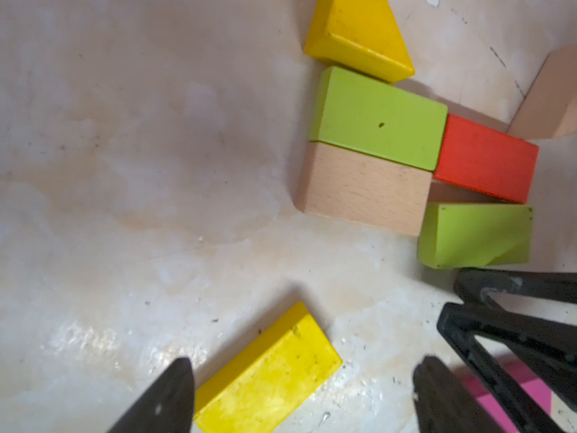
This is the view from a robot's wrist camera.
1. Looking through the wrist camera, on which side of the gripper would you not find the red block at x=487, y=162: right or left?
left
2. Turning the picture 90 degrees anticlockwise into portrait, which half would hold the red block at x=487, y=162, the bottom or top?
top
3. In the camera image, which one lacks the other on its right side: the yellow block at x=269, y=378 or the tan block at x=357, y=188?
the tan block
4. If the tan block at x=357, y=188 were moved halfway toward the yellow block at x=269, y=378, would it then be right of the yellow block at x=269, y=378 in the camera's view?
yes
